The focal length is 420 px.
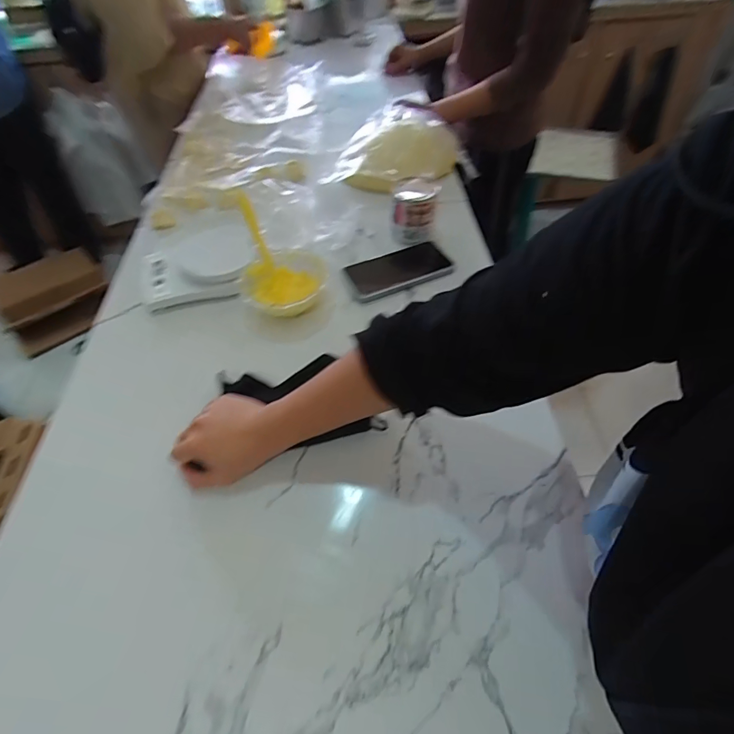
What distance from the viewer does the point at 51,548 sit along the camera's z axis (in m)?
0.42

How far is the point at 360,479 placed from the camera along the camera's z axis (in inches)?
17.67

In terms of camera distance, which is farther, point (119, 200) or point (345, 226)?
point (119, 200)

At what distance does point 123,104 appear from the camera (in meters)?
1.16

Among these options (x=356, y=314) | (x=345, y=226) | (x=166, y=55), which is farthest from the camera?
(x=166, y=55)

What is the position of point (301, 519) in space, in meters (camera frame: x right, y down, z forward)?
(-0.066, 0.154, 0.428)

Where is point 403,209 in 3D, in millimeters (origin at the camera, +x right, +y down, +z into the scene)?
(56, -242, 651)

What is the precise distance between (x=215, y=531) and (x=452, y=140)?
2.460 feet

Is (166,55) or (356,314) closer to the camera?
(356,314)

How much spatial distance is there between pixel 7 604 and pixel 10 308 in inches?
62.67

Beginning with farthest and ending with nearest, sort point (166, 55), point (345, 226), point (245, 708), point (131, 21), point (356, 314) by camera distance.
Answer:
point (166, 55)
point (131, 21)
point (345, 226)
point (356, 314)
point (245, 708)

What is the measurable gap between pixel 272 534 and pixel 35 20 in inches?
76.31

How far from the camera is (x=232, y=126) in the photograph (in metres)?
0.89

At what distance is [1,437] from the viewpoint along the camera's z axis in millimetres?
966

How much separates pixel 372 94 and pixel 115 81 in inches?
26.16

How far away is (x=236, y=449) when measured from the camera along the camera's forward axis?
0.43 m

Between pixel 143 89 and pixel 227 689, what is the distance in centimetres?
133.8

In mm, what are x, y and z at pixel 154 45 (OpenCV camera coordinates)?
(-516, -783, 1032)

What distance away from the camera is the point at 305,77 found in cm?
104.3

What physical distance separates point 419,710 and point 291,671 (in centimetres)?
10.7

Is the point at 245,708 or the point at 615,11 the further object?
the point at 615,11

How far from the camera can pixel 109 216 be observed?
5.856ft

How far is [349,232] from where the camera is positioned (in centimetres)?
69.0
